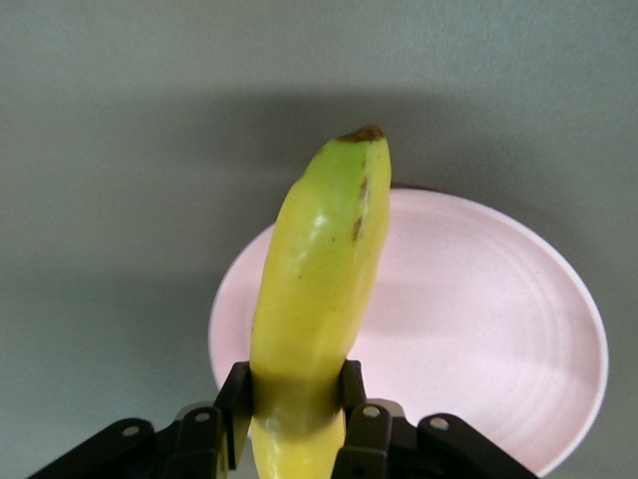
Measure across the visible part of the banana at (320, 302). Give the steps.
True size ≈ 3.6 cm
Edges: (260, 290), (364, 311)
Size in the image = sqrt((364 - 260)^2 + (311 - 290)^2) = 106 px
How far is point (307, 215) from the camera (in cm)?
11.6
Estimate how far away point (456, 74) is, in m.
0.165
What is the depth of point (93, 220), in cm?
22.5
